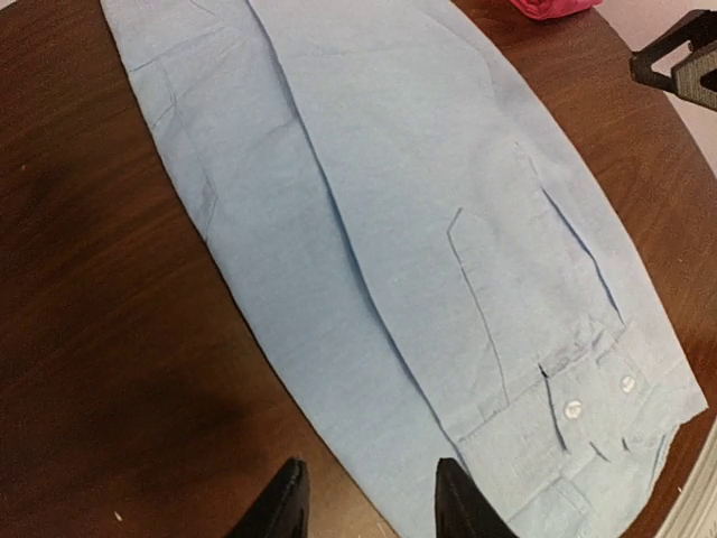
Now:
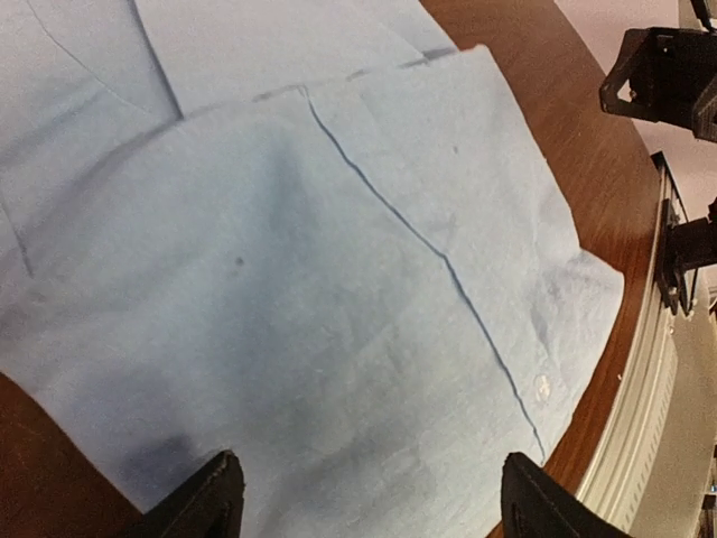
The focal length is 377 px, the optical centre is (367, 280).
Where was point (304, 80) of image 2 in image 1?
[457, 290]
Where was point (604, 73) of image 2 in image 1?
[710, 168]
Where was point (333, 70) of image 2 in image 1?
[479, 275]
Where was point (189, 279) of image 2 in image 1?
[372, 455]
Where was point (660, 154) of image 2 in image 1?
out of view
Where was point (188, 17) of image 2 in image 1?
[360, 224]
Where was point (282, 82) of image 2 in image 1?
[441, 295]
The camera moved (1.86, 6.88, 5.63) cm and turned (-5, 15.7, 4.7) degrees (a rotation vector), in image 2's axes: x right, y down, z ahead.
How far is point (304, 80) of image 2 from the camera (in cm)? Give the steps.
In image 1: (457, 290)
Lens distortion: too large to triangulate
Depth by eye ≈ 13.9 cm
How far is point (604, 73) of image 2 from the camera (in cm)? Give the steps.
In image 1: (710, 168)
Lens distortion: too large to triangulate
Depth by eye ≈ 43.0 cm
